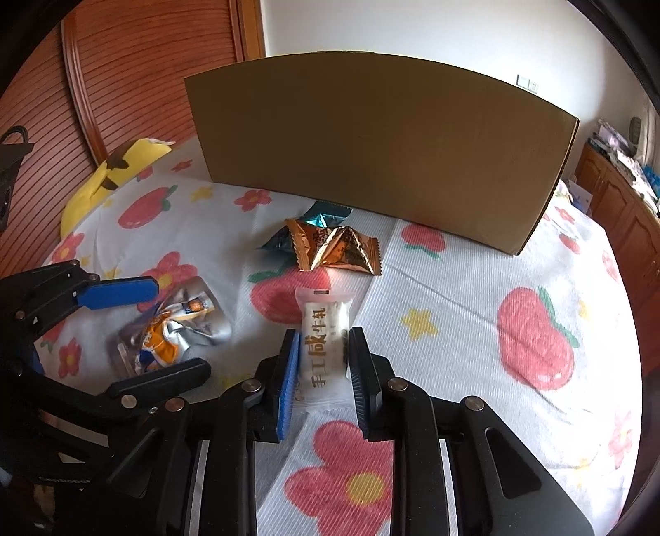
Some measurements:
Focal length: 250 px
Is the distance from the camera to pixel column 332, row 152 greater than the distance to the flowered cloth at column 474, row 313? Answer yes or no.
yes
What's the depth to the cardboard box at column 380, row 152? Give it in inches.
about 6.0 inches
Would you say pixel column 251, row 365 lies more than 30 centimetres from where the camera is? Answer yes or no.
no
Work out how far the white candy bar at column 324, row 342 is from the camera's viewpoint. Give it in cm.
about 11.2 centimetres
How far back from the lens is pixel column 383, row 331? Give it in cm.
about 13.1 centimetres
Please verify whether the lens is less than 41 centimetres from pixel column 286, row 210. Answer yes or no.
yes
